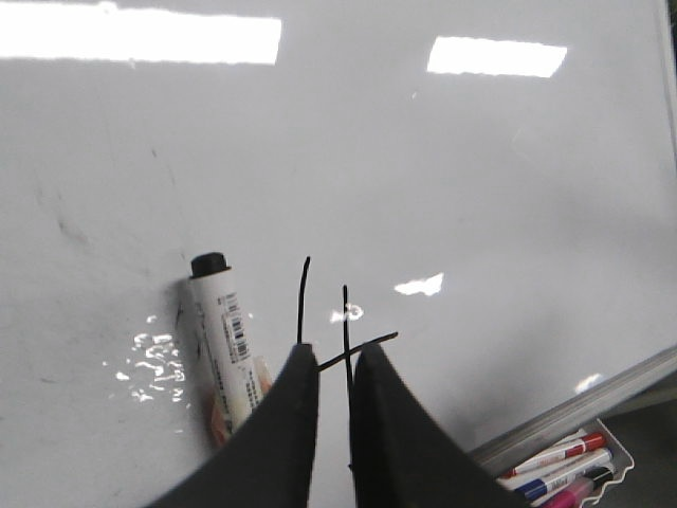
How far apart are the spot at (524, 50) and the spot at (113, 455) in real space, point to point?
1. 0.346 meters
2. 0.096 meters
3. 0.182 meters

1

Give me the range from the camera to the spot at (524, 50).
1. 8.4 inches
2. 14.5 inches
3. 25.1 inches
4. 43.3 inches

2

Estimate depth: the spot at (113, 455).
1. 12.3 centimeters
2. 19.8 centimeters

2

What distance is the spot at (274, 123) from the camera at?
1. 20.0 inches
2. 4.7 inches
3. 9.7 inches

3

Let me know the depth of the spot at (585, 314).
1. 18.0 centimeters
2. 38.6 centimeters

2

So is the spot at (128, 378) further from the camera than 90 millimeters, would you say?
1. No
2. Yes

2

